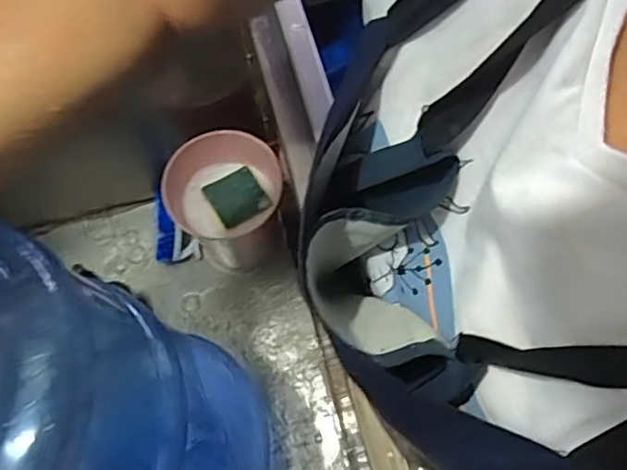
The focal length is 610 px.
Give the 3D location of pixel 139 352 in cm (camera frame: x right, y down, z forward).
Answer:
(-15.8, 10.7, 55.7)

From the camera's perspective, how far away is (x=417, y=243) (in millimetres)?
298

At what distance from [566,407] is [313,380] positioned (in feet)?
2.229

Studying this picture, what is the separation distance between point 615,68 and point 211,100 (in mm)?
694

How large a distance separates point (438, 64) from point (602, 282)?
0.116 metres

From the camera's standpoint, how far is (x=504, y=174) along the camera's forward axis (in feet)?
0.725

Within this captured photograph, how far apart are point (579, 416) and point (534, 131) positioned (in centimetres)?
9.8

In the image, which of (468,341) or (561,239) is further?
(468,341)

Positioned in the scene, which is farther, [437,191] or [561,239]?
[437,191]

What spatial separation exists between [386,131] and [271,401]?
2.100 feet

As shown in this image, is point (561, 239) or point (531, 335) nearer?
point (561, 239)

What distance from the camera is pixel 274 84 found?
22.47 inches

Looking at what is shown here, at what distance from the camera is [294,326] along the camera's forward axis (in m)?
0.905

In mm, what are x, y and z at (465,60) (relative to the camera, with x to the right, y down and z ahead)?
(61, -69, 244)

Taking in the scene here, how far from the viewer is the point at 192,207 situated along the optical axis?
855 mm

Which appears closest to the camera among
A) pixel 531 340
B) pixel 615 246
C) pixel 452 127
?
pixel 615 246

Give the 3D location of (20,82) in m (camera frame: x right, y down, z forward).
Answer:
(-0.148, -0.077, 0.310)

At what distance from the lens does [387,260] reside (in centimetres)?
31.7

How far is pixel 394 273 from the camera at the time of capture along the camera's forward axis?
31.2cm

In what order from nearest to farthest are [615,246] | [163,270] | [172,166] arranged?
1. [615,246]
2. [172,166]
3. [163,270]

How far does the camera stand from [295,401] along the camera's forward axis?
85.7cm

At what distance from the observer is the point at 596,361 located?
0.643 ft

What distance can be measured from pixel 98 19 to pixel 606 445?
0.981 feet
